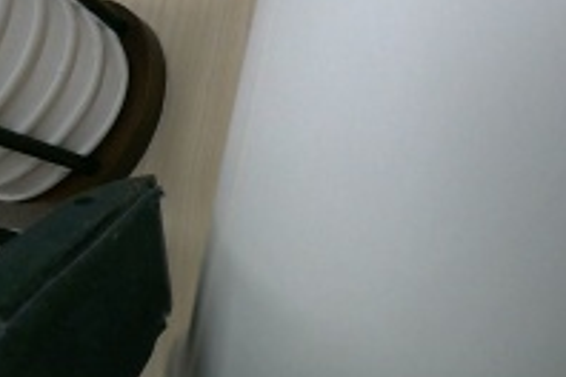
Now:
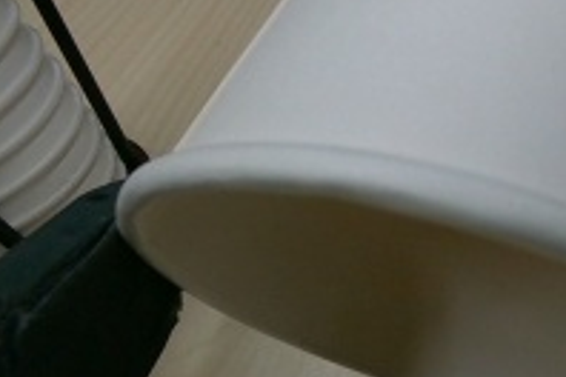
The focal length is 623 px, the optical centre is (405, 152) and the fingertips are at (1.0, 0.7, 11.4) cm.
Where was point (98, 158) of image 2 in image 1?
[80, 35]
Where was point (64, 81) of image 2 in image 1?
out of view
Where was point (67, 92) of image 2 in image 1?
out of view
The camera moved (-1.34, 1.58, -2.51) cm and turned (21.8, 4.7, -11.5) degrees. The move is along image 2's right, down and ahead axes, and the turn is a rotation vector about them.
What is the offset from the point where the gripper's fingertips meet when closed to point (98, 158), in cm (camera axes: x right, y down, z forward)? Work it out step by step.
Match in image 1: (80, 35)
Lens distortion: small
Without the rotation = (80, 35) rotated by (-21.8, -4.7, 11.5) degrees = (26, 203)
Shift in x = 26 - 98 = -72 px
Pixels from centre = 26 - 405 = -379 px
Depth = (focal length * move right - pixels from centre * move ahead) / shift = (623 * (-1.34) - (-379) * (-2.51)) / (-72) = (-834.82 - 951.29) / (-72) = -1786.11 / (-72) = 24.8 cm
Right of the camera = (x - centre x) * depth / focal length = (98 - 405) * 24.8 / 623 = -12.2 cm
Down from the camera = (y - centre y) * depth / focal length = (158 - 152) * 24.8 / 623 = 0.2 cm
From the fingertips = (right, down, depth) - fingertips = (-12.2, 0.2, 24.8) - (1.0, 0.7, 11.4) = (-13.2, -0.5, 13.4) cm
Would closing now pinch that exact spot? no
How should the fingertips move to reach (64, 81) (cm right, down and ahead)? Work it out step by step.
Match in image 1: out of view, so can't triangulate
Estimated depth: about 24.6 cm
Right of the camera = (x - centre x) * depth / focal length = (64 - 405) * 24.6 / 623 = -13.5 cm
Down from the camera = (y - centre y) * depth / focal length = (81 - 152) * 24.6 / 623 = -2.8 cm
From the fingertips = (right, down, depth) - fingertips = (-13.5, -2.8, 24.6) - (1.0, 0.7, 11.4) = (-14.5, -3.5, 13.2) cm
Would closing now pinch that exact spot? no
